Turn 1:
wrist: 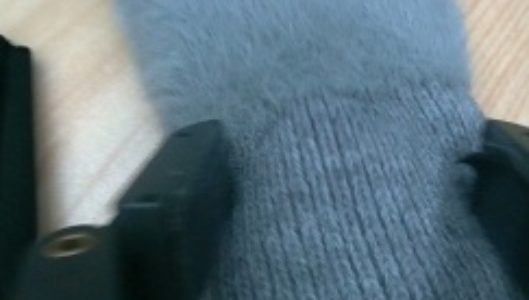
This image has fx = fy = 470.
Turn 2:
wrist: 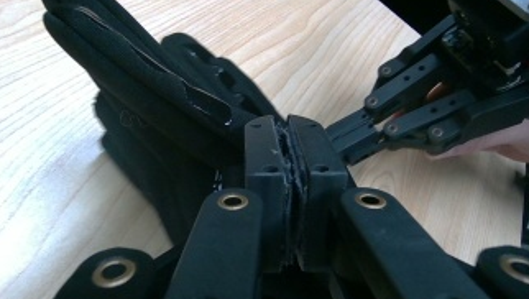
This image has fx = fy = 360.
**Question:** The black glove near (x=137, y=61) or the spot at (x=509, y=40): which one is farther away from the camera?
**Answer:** The spot at (x=509, y=40)

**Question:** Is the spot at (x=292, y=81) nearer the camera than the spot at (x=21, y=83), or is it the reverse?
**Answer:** The spot at (x=21, y=83)

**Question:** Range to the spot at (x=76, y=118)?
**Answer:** 17.8 cm

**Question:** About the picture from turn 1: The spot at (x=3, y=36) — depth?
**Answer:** 14.0 cm

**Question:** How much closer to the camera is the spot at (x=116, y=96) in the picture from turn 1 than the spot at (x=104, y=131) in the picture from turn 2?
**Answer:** 3.6 cm

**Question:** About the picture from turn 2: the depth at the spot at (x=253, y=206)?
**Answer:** 7.4 cm

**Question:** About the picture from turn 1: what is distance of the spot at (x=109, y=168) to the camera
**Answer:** 13.5 cm

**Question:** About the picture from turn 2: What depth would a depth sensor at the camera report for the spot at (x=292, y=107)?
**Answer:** 24.9 cm

